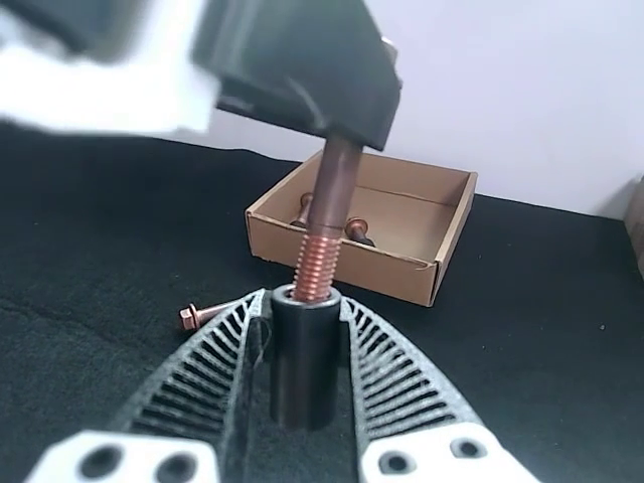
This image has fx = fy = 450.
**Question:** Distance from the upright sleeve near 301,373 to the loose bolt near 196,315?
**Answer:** Approximately 7.8 inches

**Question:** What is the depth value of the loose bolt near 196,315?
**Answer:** Approximately 12.0 inches

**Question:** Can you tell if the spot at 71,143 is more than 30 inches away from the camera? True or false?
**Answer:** False

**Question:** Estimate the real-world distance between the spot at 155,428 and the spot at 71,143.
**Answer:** Approximately 24.1 inches

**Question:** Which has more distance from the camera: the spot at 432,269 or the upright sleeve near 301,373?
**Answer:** The spot at 432,269

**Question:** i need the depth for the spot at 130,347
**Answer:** Approximately 11.5 inches

